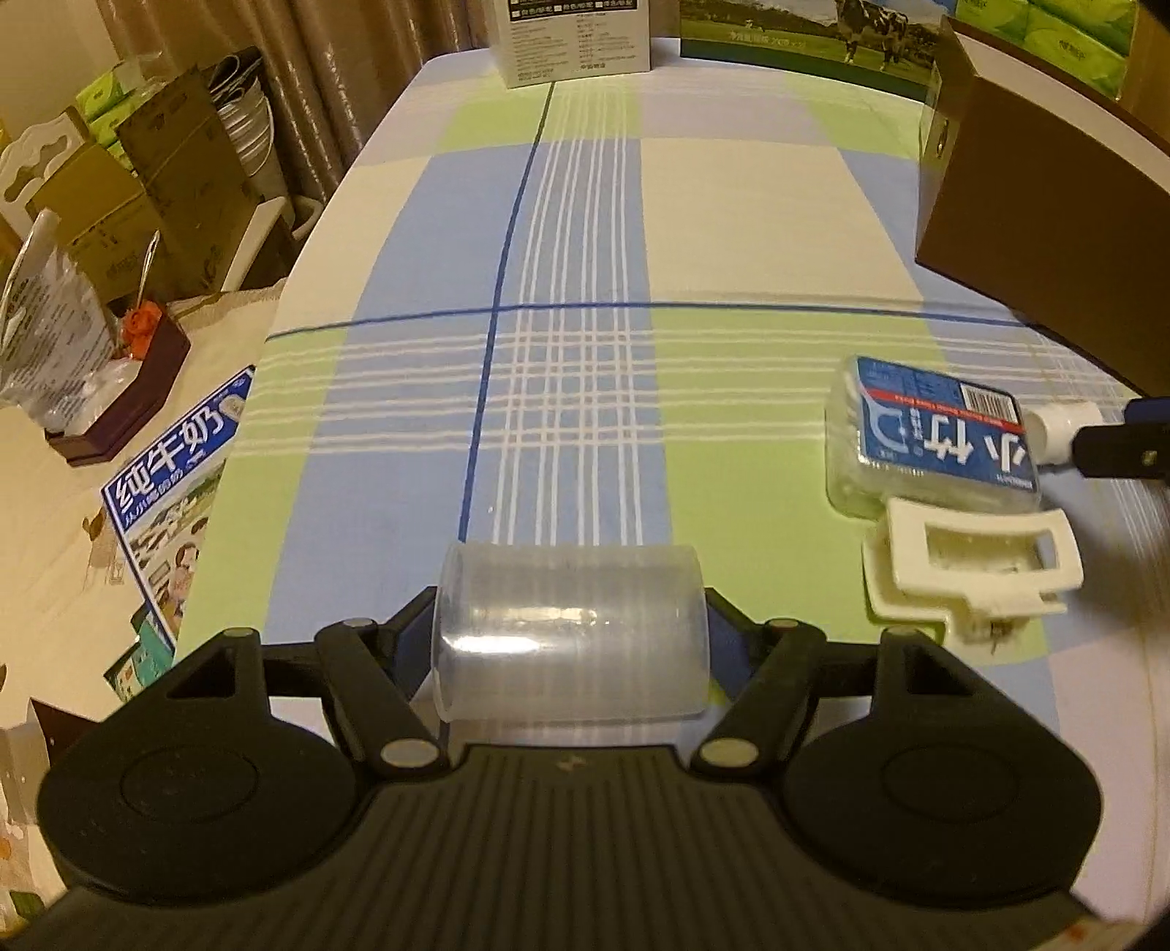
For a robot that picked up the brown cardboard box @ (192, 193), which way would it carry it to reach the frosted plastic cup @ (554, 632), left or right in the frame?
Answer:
Right
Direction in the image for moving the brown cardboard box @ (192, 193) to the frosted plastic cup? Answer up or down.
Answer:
Down
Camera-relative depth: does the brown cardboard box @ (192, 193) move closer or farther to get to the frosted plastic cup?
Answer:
Closer
